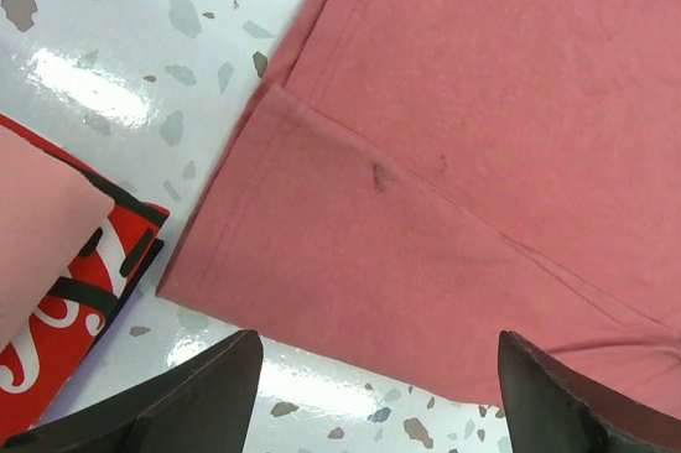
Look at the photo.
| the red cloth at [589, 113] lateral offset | 142 mm to the right |
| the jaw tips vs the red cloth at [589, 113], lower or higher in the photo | lower |
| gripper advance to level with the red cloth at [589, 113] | 225 mm |
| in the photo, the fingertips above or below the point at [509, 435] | above |
